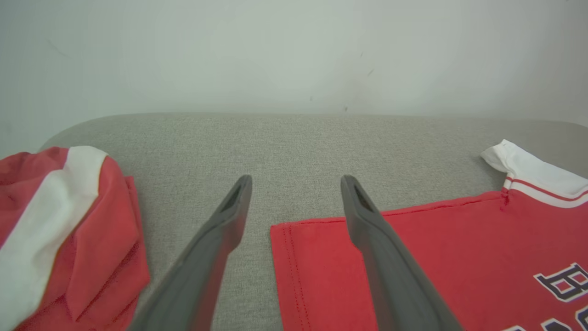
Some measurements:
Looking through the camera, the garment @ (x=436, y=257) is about 18.0 centimeters away.
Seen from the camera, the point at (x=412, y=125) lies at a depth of 33.2 centimeters.
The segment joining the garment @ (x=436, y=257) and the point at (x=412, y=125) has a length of 21.1 centimeters.
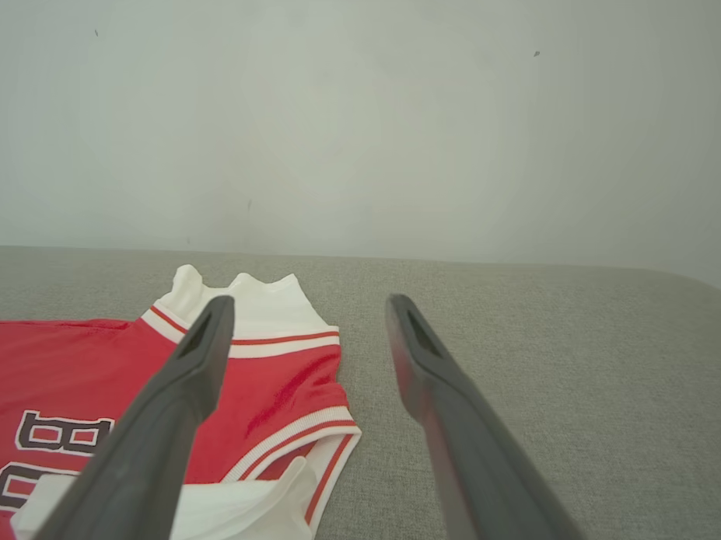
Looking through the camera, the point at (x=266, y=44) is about 47.2 centimeters away.
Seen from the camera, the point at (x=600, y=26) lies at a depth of 44.8 centimeters.
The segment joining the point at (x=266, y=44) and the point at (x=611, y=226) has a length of 52.6 centimeters.
